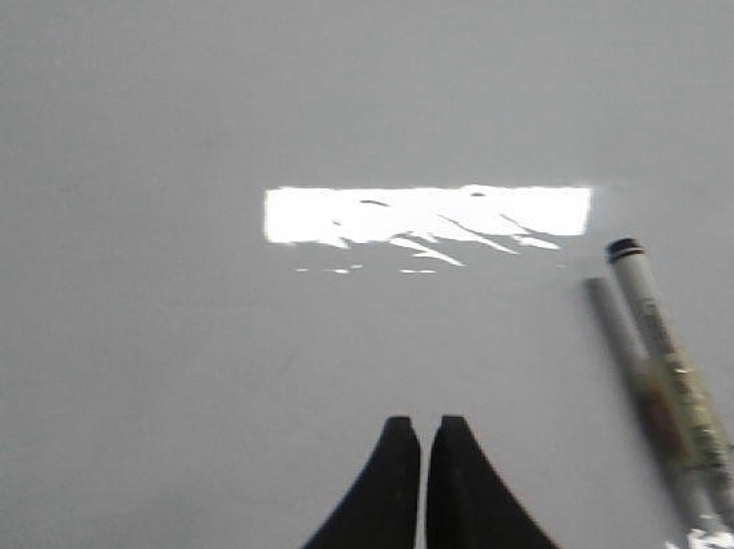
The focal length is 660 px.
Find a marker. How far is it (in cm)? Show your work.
Pixel: (702, 449)
Edge pixels: (670, 421), (712, 404)
Apparent size = sqrt((712 - 670)^2 + (421 - 404)^2) = 45 px
True size: about 1.8 cm
Depth = focal length * true size / apparent size = 660 * 1.8 / 45 = 26.4 cm
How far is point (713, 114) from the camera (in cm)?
35.8
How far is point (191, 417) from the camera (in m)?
0.231
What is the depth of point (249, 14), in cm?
30.1
